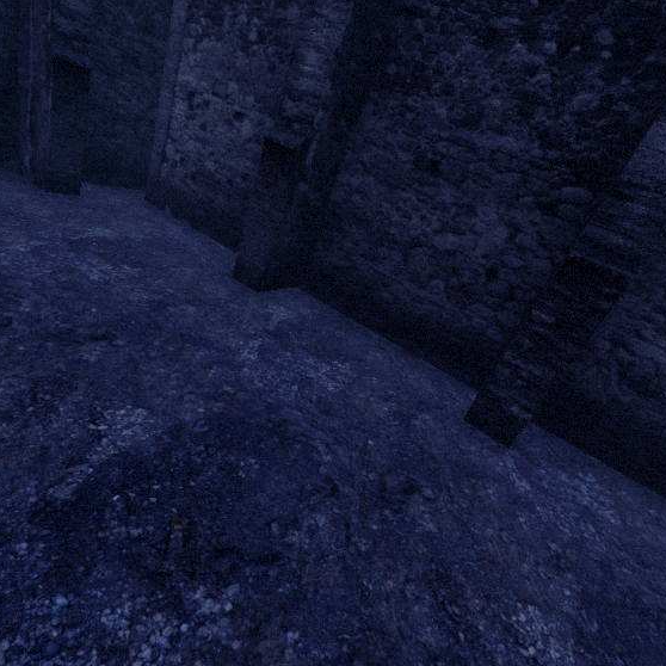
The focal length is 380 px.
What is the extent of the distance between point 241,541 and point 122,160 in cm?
964

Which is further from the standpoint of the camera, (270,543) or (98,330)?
(98,330)

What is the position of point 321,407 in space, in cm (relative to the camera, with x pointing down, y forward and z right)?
(80, 407, -13)

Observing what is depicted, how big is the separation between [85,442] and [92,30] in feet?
28.5

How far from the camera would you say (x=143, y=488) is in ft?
8.13

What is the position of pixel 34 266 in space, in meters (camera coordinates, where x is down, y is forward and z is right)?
(-0.79, 4.48, -3.62)

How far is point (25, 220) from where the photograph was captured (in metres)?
5.58

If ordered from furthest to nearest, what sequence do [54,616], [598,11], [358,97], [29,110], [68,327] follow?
1. [29,110]
2. [358,97]
3. [598,11]
4. [68,327]
5. [54,616]

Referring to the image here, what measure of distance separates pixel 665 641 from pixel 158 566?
3787 mm

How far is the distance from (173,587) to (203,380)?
1.99m

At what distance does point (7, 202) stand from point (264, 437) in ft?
19.9

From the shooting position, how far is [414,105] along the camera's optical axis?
570 cm

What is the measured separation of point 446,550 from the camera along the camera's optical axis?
2.97 m

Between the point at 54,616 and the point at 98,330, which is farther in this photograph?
the point at 98,330

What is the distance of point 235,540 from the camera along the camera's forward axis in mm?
2406

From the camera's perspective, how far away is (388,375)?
5.35 meters

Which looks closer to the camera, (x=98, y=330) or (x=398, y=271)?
(x=98, y=330)

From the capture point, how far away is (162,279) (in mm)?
5461

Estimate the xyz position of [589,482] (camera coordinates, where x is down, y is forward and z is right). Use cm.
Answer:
(182, 472, 309)

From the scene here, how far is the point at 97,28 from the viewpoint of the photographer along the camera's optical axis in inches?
292

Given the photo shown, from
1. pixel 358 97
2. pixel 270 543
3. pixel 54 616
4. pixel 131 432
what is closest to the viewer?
pixel 54 616

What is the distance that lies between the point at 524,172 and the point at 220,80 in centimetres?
578

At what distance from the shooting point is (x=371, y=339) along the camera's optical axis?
6313 mm
